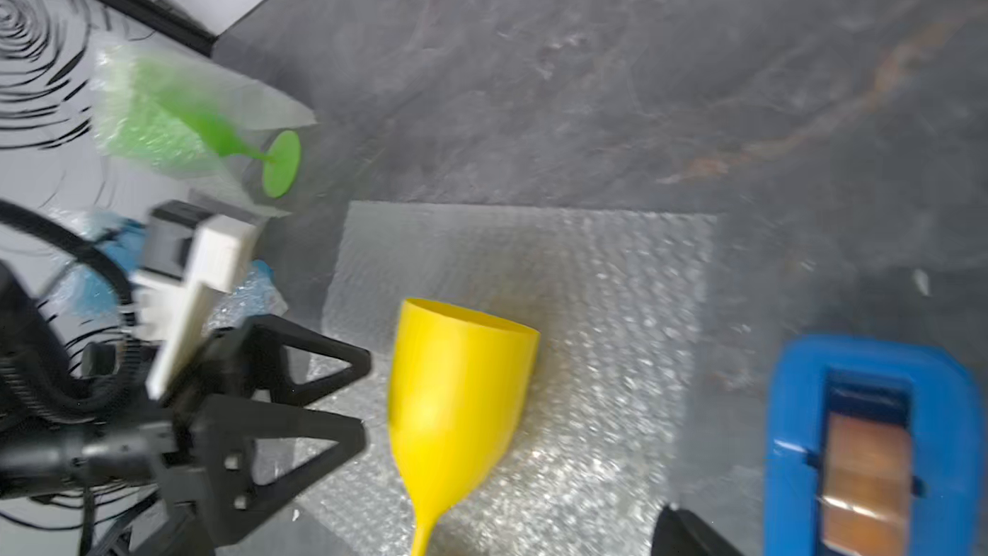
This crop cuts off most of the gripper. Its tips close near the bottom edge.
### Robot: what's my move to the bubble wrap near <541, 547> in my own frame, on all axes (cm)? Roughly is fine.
6 cm to the right, 17 cm down and 11 cm forward

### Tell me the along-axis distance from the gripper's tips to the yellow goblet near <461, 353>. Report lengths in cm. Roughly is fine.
14 cm

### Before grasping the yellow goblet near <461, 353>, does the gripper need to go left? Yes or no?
no

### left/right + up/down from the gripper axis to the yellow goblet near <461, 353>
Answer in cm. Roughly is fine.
1 cm to the right and 6 cm down

